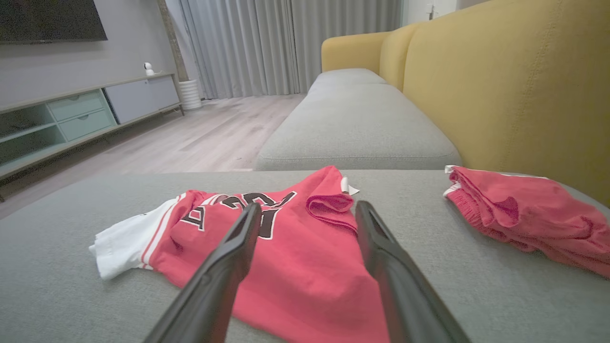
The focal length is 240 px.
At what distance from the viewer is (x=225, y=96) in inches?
151.58

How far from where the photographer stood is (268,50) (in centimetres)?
338.4

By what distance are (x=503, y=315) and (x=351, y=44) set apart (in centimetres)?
281.2

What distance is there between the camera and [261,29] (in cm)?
326.3

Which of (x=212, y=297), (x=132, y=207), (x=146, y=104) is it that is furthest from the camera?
(x=146, y=104)

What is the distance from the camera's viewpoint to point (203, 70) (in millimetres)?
3689

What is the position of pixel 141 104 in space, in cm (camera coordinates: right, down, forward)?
(-161.6, -84.8, 227.2)

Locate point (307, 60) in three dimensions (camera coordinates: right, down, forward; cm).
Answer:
(2.9, -187.8, 337.1)

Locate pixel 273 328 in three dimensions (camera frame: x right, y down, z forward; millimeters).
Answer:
(-25, 112, 188)

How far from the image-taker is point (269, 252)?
0.700 feet

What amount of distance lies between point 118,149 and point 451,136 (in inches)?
94.46

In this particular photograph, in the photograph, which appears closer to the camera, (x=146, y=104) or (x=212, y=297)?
(x=212, y=297)

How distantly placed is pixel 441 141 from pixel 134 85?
2679 millimetres

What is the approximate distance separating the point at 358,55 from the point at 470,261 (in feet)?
8.932

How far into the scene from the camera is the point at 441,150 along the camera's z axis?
57.6 centimetres

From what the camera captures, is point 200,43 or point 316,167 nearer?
point 316,167

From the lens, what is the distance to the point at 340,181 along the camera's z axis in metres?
0.342

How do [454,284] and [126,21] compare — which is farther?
[126,21]

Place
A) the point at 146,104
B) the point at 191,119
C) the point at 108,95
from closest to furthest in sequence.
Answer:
the point at 108,95 < the point at 146,104 < the point at 191,119

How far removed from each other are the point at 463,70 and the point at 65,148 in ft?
7.870

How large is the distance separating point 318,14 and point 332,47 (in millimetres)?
959

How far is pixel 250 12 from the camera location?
318.0 cm

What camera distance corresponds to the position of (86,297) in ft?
0.775
